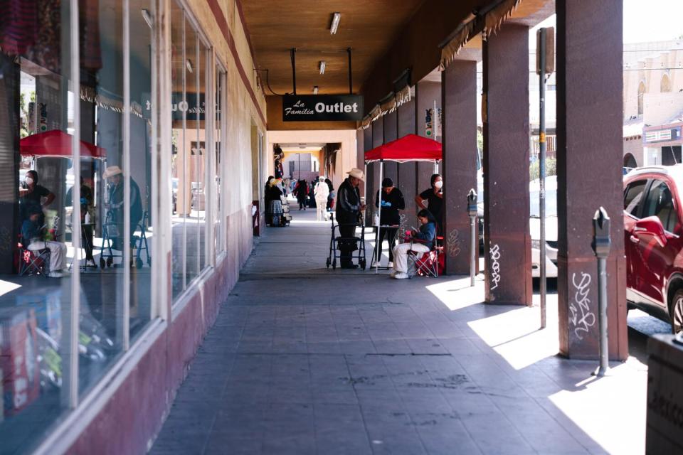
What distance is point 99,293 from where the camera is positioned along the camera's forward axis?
16.3 ft

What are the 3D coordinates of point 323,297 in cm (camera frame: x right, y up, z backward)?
(-24, -94, -1159)

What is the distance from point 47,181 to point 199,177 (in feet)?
14.3

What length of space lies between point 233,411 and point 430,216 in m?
8.09

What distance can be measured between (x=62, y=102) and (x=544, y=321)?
6.27 metres

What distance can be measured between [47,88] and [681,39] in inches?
1722

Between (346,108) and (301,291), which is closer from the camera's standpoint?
(301,291)

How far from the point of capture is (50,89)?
4312 mm

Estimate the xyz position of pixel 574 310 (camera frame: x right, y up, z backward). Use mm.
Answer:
(2016, -717, -7516)

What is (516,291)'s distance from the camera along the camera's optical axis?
35.4ft

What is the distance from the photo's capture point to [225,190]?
11492 millimetres

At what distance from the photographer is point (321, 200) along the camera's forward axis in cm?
3228

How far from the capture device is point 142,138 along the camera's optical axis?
5.61 metres

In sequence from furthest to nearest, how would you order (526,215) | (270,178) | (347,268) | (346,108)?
(270,178) → (346,108) → (347,268) → (526,215)

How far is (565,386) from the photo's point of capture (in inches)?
264

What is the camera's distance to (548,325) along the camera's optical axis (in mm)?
9320

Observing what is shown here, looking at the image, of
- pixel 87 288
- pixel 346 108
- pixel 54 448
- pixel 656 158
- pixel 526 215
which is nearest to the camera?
pixel 54 448

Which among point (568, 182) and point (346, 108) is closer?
point (568, 182)

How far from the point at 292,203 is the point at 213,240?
149 feet

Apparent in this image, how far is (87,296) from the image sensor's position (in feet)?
15.0

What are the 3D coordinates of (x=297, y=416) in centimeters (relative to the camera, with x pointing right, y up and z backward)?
(-30, -128, -585)

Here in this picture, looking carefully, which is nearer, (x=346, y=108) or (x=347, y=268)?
(x=347, y=268)

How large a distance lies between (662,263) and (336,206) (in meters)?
7.66
